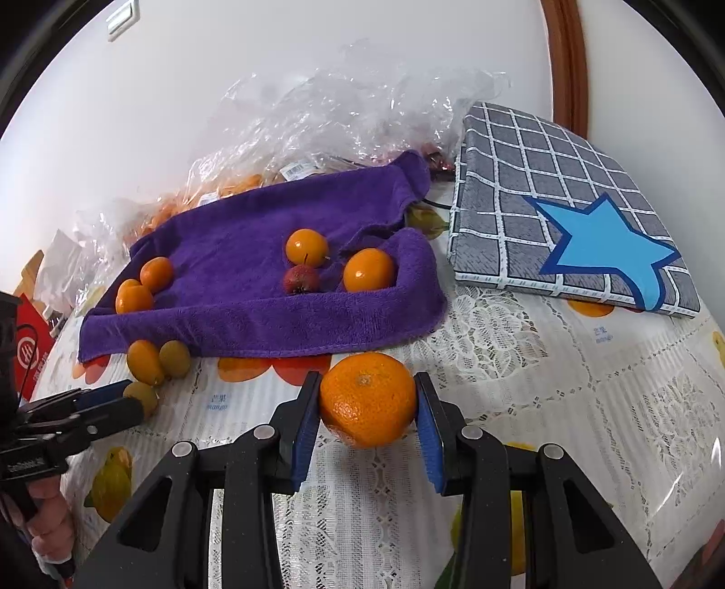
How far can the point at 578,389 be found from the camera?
4.54 inches

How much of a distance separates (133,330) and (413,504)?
9.30 inches

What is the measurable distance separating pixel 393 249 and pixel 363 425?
0.124 metres

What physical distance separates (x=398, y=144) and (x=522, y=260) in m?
0.229

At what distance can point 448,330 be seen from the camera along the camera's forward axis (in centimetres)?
16.1

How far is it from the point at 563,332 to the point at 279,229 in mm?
274

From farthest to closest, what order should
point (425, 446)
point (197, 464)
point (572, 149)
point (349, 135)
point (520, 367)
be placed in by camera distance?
point (349, 135), point (572, 149), point (520, 367), point (425, 446), point (197, 464)

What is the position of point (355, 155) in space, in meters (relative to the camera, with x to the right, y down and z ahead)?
(-0.017, -0.197, 0.321)

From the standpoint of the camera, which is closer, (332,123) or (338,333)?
(338,333)

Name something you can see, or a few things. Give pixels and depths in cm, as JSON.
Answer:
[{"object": "mandarin", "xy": [368, 399], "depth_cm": 9.6}, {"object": "grey checked cushion", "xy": [567, 200], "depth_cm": 20.5}, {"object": "purple towel", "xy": [254, 254], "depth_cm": 25.1}, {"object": "desk", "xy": [567, 408], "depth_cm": 11.1}]

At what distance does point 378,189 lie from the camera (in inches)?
10.77

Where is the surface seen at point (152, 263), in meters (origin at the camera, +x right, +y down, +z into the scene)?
(-0.233, -0.049, 0.232)

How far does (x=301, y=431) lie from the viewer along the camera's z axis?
0.081m

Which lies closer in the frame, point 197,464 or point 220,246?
point 197,464

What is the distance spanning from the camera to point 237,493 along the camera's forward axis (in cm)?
5.2

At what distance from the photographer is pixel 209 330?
16.0 cm

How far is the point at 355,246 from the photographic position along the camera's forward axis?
194 mm

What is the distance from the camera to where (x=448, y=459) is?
71 mm
